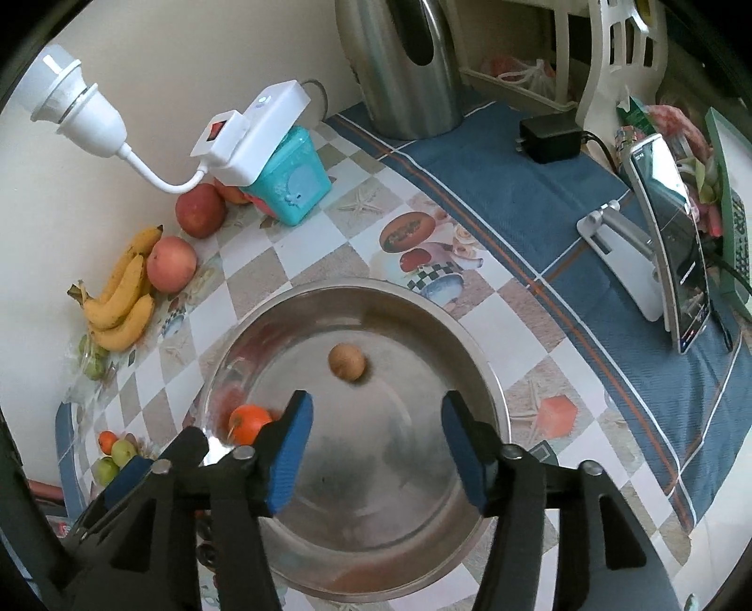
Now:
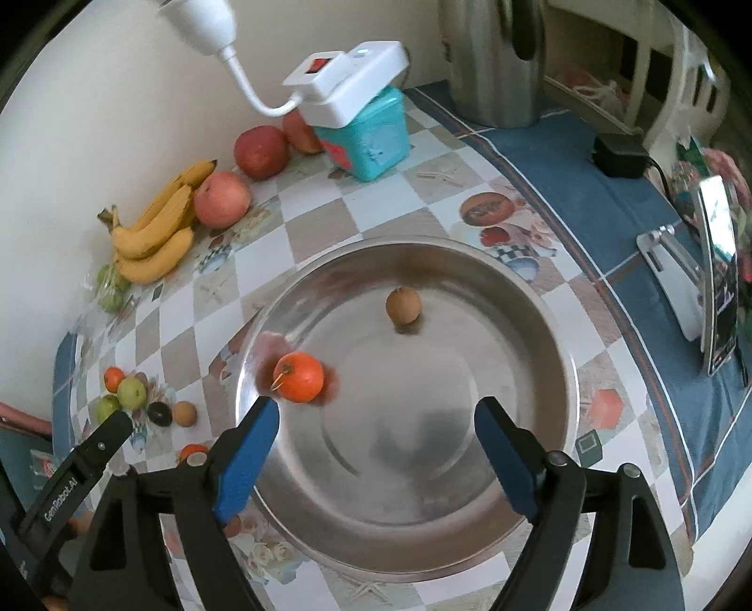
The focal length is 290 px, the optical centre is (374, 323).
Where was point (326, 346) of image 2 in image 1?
[270, 396]
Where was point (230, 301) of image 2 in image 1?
[190, 362]
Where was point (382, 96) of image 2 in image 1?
[288, 140]
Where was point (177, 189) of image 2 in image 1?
[131, 259]
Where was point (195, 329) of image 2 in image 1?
[166, 391]
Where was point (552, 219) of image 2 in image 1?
[477, 226]
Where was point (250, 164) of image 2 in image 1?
[190, 226]
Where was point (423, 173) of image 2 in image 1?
[344, 206]
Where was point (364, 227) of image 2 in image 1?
[293, 274]
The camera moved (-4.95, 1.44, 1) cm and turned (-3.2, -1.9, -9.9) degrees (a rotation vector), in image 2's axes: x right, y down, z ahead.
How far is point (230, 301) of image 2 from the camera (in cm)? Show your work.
In image 1: (190, 362)
Lens distortion: too large to triangulate
Estimated depth ≈ 26.8 cm
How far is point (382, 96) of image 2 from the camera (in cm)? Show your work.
In image 1: (288, 140)
Lens distortion: too large to triangulate
Estimated depth ≈ 20.4 cm
